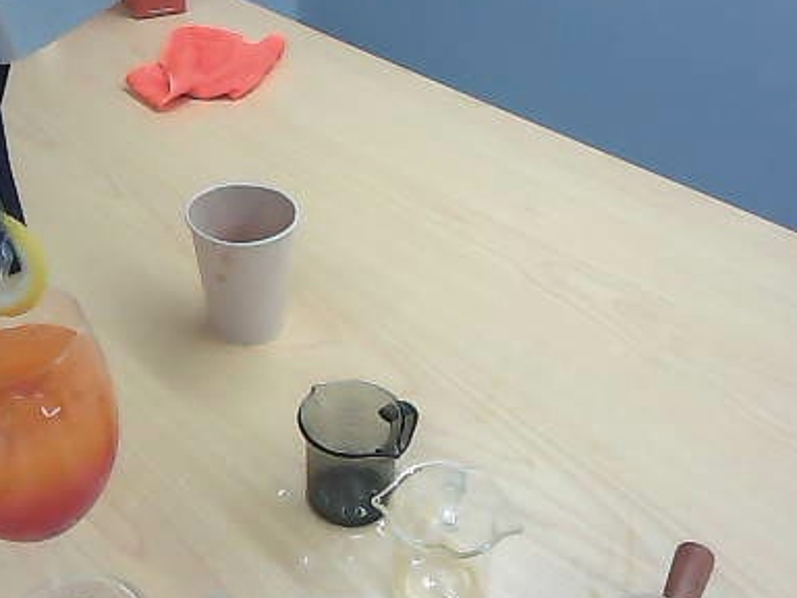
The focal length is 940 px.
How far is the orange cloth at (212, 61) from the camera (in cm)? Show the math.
Physical span ≈ 17.5 cm
Endpoints: (127, 73), (285, 51)
Span in pixels = √((285 - 127)² + (73 - 51)²) = 160 px
Distance = focal length × physical span / span in pixels = 940 × 17.5 / 160 = 102.8 cm
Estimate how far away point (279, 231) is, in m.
0.653
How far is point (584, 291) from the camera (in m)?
0.717
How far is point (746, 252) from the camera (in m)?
0.763
